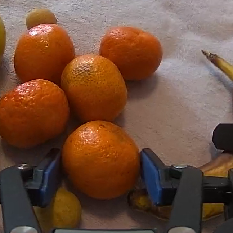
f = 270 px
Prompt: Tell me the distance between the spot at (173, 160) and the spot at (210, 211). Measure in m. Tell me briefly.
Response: Roughly 0.050 m in a straight line.

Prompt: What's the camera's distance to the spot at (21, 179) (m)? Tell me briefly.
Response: It's roughly 0.094 m from the lens.

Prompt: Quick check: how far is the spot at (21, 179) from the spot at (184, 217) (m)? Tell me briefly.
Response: Best guess: 0.059 m.

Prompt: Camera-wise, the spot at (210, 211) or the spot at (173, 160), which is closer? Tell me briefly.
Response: Should be the spot at (210, 211).

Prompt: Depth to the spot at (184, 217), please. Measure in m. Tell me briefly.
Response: It's roughly 0.072 m from the lens.

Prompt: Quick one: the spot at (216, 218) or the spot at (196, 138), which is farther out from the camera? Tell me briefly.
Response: The spot at (196, 138) is further away.

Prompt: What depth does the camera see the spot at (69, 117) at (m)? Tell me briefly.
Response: Depth: 0.182 m.

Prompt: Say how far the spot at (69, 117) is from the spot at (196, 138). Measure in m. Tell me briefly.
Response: roughly 0.094 m

